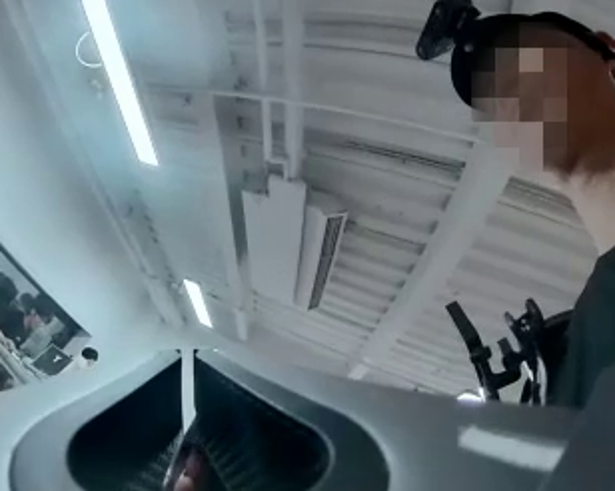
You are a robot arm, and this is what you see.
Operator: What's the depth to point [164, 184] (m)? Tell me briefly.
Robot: About 3.00 m.
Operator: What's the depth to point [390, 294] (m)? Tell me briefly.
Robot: About 3.19 m.
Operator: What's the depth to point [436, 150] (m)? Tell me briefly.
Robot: About 1.98 m.
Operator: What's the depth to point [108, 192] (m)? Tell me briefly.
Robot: About 2.67 m.
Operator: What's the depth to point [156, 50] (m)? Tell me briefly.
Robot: About 1.83 m.
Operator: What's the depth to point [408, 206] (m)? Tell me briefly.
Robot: About 2.37 m.
